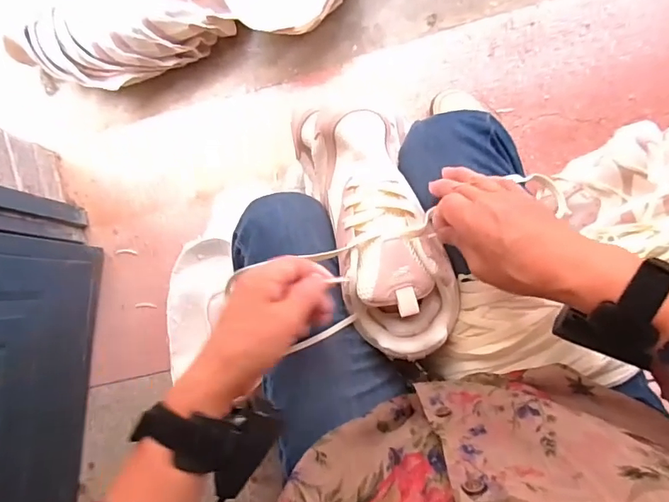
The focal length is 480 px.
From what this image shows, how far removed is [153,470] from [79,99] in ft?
3.22

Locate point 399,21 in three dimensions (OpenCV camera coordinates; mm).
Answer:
(126, -445, 967)

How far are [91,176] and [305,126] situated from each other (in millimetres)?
717

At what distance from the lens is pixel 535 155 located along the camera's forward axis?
2.915 ft

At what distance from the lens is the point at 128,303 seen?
0.95 meters

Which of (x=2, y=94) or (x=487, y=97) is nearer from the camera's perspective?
(x=487, y=97)

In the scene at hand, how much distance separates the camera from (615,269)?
30.7 centimetres

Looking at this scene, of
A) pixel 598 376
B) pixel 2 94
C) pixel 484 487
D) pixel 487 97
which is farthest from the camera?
pixel 2 94

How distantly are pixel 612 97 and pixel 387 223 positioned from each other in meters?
0.70

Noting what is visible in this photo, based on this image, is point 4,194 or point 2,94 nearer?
point 4,194

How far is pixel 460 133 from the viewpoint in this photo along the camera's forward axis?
457mm

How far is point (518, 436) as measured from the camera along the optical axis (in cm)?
29.8

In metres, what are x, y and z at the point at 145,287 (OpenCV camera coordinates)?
(-0.385, 0.077, 0.959)

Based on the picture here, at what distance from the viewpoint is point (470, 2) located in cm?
94.5

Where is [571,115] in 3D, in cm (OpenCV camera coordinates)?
(42.7, -24.1, 89.1)

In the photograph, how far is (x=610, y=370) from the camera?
0.39 meters

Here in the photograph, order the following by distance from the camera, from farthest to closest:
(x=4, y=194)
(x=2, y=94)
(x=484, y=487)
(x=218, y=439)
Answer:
1. (x=2, y=94)
2. (x=4, y=194)
3. (x=218, y=439)
4. (x=484, y=487)

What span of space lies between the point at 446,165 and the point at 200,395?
29.0 cm

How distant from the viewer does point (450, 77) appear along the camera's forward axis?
0.91 m

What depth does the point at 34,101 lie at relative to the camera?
1043 millimetres

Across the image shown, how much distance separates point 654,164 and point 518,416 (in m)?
0.59

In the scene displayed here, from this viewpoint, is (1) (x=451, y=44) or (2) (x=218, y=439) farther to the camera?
(1) (x=451, y=44)

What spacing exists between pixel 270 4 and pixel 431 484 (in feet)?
2.72
